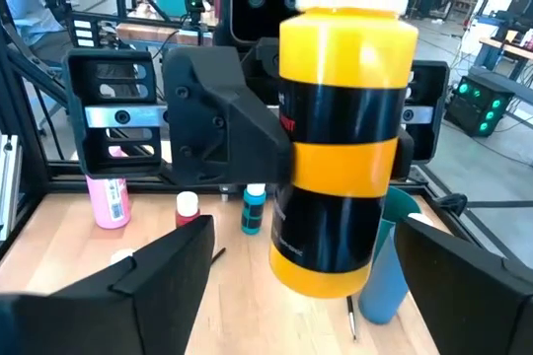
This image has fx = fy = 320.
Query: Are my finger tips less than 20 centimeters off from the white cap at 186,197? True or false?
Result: False.
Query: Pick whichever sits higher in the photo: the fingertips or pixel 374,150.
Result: Pixel 374,150.
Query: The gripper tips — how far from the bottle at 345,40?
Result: Around 6.2 centimeters.
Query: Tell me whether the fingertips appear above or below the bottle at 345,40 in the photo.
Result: Below.
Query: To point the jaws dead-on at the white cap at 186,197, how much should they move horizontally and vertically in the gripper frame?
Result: Left by 13.3 centimeters, down by 12.2 centimeters.
